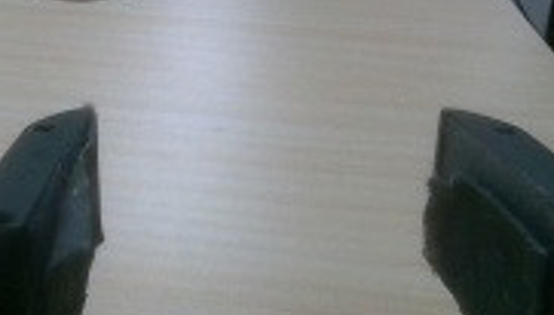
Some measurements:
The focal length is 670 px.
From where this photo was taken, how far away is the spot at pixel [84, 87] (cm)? around 27.1 centimeters
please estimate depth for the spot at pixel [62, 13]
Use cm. around 33.5 centimeters
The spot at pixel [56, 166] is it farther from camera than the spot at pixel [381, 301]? nope
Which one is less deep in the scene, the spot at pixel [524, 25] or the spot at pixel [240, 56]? the spot at pixel [240, 56]
